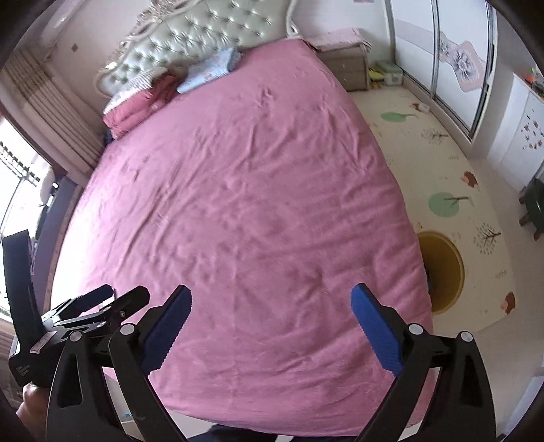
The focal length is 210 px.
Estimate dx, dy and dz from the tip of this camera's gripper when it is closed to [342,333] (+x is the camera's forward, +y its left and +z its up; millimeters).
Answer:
(188, -125, -147)

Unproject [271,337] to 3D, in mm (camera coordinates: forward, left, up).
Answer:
(351, -1, -202)

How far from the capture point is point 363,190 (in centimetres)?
43.6

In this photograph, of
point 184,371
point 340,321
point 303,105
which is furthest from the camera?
point 303,105

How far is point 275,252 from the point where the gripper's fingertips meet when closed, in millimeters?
303

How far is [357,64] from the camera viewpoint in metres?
1.164

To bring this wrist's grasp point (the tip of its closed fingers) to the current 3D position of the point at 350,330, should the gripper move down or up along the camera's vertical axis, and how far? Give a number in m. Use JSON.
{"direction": "down", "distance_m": 0.142}

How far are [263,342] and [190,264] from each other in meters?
0.264

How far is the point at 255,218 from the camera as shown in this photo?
48.8 centimetres

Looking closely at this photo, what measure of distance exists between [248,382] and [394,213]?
0.455 metres

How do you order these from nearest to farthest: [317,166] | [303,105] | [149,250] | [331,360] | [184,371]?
1. [331,360]
2. [184,371]
3. [317,166]
4. [149,250]
5. [303,105]

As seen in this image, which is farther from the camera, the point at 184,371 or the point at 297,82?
the point at 297,82

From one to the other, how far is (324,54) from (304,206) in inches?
57.04

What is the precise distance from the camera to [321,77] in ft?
2.353

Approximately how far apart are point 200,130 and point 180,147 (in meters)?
0.110

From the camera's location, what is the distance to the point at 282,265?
41.3 centimetres

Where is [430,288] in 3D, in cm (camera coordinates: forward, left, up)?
(65.9, -66.7, -25.1)

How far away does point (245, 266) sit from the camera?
0.438 metres

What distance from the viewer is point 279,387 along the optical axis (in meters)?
0.296

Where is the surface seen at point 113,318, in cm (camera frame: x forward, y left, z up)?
(10.7, 11.2, -6.4)

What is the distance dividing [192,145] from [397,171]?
104.4 cm

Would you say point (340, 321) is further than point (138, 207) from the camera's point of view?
No

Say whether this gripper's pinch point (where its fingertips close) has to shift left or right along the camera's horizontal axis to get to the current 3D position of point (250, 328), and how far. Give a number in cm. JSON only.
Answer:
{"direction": "left", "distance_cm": 4.2}

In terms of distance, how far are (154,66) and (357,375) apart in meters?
2.287

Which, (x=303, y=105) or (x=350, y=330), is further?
(x=303, y=105)

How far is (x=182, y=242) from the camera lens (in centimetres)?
53.3

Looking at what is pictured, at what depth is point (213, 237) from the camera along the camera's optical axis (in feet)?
1.654
